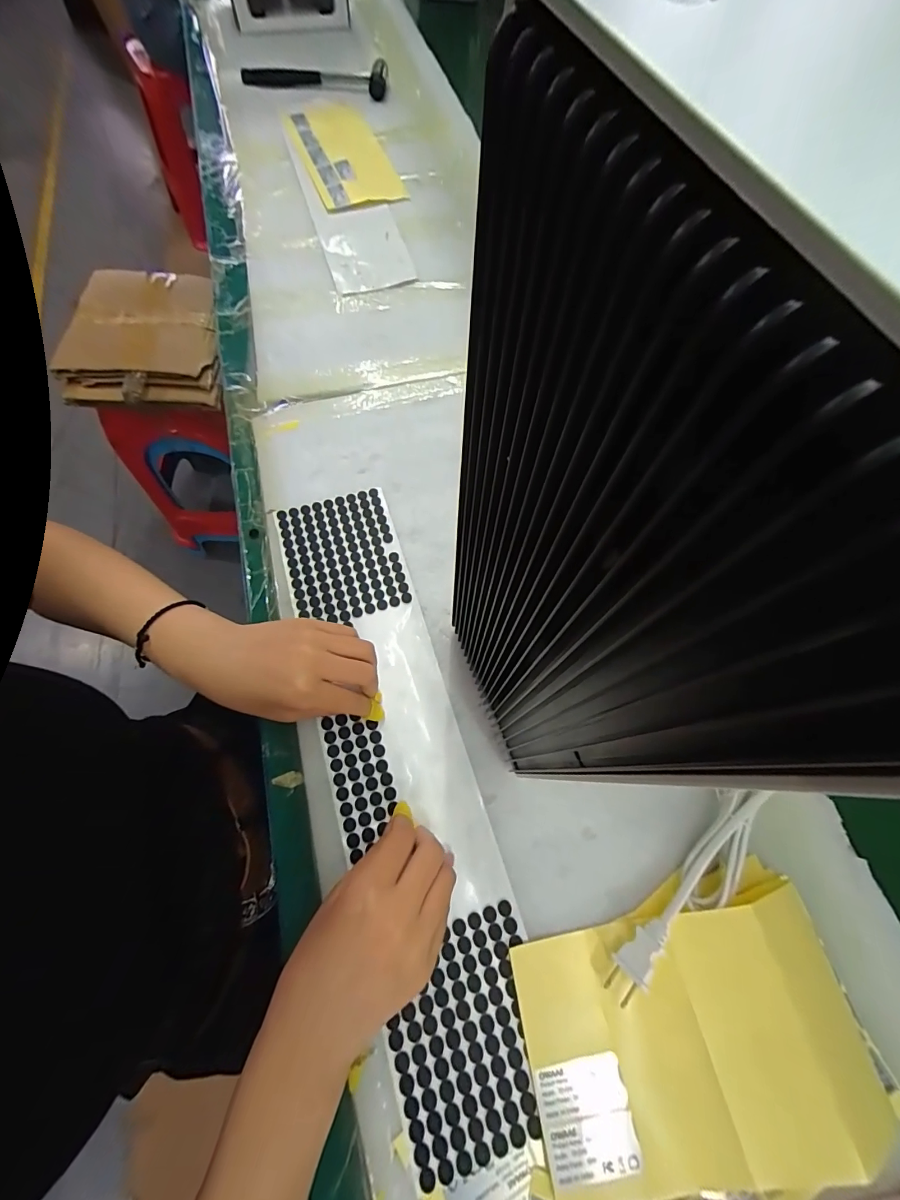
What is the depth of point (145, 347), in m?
0.786
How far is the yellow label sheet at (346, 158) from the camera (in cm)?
66.5
